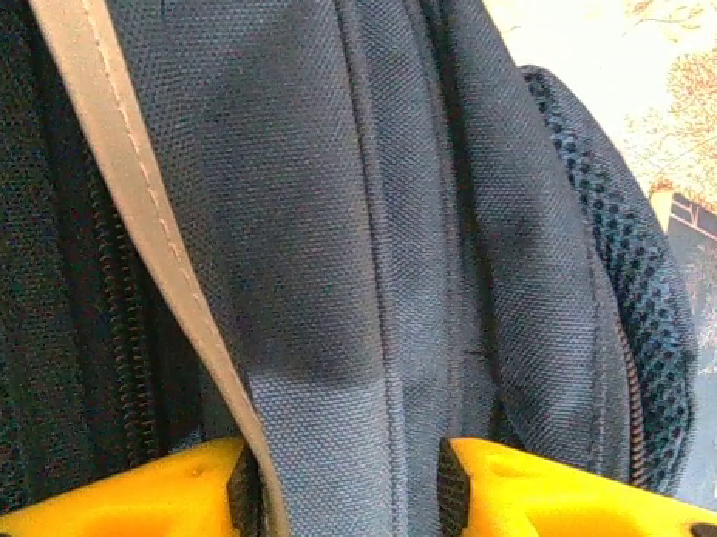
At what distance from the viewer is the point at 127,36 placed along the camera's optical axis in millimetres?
69

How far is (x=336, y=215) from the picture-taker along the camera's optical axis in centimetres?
9.2

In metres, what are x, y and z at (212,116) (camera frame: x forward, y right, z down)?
(0.085, -0.021, -0.022)

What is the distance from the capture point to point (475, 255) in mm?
123

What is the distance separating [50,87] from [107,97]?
3.2 cm

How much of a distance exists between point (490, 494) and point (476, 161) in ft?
0.216

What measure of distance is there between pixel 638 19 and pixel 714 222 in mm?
95

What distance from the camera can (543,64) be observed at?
0.684ft

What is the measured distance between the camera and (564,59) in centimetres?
21.4

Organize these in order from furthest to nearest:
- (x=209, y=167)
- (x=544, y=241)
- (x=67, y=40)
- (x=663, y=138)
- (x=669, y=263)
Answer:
(x=663, y=138) > (x=669, y=263) > (x=544, y=241) > (x=209, y=167) > (x=67, y=40)

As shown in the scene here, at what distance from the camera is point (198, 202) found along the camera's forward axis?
0.249ft

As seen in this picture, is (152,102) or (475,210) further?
(475,210)

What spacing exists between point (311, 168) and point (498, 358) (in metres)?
0.058

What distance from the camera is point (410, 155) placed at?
0.109 m

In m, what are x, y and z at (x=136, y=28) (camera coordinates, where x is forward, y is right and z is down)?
(0.071, -0.027, -0.029)

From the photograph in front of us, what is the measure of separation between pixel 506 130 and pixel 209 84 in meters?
0.059

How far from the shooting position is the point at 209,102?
0.279 ft

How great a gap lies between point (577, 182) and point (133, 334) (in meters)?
0.098

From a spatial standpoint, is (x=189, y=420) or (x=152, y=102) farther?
(x=189, y=420)

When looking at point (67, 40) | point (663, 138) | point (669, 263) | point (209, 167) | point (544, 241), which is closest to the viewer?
point (67, 40)

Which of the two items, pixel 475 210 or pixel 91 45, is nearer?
pixel 91 45

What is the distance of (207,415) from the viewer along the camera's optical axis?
92 mm

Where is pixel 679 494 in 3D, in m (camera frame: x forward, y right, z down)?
(0.265, 0.138, 0.097)
